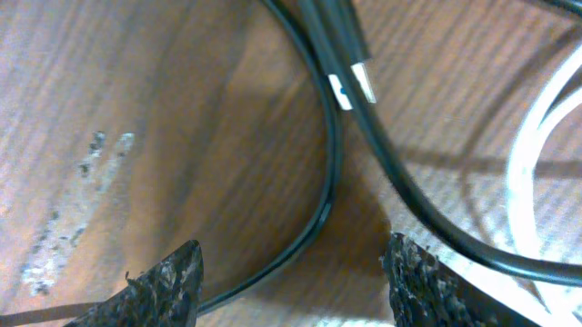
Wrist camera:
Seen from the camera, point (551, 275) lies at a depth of 0.087 m.
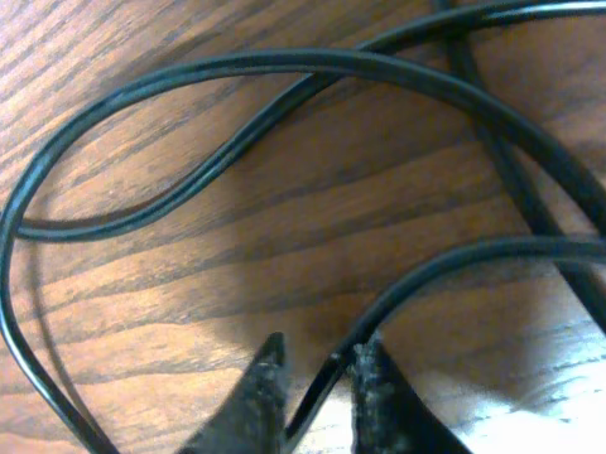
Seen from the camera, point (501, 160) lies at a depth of 0.081 m.
